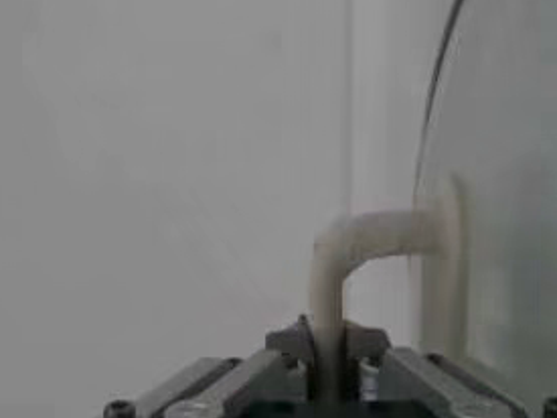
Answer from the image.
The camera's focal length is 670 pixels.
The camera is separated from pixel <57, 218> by 21.5 in.
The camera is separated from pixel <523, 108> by 9.0 in.
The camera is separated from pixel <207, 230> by 22.2 in.
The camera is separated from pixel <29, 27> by 20.7 in.
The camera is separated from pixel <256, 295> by 22.5 in.
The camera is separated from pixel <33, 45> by 20.8 in.
